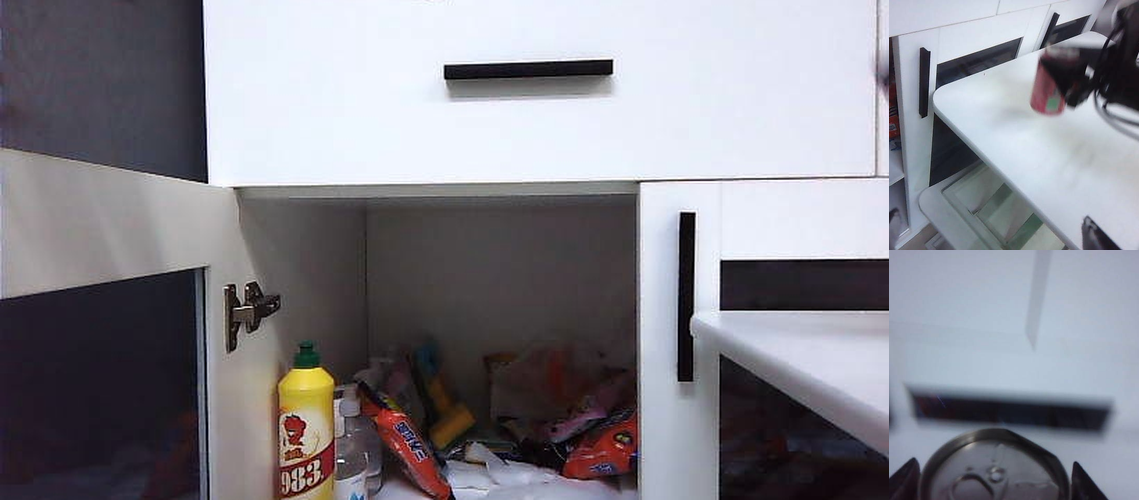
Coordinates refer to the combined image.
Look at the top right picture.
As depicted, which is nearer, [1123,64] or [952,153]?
[1123,64]

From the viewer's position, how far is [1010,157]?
15.15 inches

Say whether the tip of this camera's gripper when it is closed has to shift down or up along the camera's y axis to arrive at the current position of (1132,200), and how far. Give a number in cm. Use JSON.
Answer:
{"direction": "down", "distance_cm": 8.7}

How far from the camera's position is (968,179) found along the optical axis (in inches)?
30.34

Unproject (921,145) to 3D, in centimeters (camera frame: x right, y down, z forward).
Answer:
(-21.8, 4.9, 55.5)

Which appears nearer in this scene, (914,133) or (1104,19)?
(914,133)

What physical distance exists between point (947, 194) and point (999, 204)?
163 millimetres

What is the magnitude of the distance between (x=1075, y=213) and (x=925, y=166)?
43.9cm

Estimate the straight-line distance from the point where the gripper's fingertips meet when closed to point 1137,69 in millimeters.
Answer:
263

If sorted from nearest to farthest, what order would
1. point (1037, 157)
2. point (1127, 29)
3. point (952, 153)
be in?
point (1127, 29) → point (1037, 157) → point (952, 153)

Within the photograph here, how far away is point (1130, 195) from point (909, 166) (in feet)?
1.60

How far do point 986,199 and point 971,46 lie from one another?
18.84 inches

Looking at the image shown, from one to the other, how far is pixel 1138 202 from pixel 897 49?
0.45m

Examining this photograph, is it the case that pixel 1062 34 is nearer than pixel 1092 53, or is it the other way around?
pixel 1092 53

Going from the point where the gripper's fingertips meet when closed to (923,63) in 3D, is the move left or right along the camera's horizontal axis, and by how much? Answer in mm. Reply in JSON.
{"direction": "left", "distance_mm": 136}

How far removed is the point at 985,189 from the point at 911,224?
0.33m

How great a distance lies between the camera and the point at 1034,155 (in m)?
0.40

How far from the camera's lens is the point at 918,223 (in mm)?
900

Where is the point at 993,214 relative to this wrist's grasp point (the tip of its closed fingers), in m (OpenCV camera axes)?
(-0.054, 0.231, 0.614)

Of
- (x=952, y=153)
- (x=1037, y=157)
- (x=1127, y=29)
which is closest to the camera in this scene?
(x=1127, y=29)

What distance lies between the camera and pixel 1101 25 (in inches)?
34.79

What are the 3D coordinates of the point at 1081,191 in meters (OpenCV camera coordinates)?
(0.108, 0.106, 0.378)

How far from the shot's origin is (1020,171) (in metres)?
0.37

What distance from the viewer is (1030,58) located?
0.61 metres

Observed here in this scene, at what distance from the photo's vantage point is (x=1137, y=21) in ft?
0.86

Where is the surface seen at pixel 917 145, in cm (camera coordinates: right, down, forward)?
(-22.1, 4.7, 54.4)

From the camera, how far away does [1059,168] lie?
0.40 m
